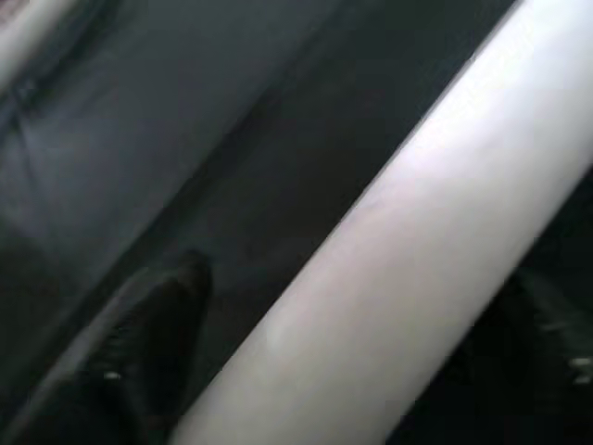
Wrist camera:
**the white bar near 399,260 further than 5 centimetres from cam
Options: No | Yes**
Yes

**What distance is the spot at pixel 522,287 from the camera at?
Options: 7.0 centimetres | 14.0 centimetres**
7.0 centimetres

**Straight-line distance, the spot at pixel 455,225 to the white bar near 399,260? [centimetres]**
1.2 centimetres

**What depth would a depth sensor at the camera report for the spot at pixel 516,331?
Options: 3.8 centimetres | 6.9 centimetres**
6.9 centimetres

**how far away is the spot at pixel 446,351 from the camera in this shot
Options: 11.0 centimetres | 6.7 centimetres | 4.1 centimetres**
6.7 centimetres

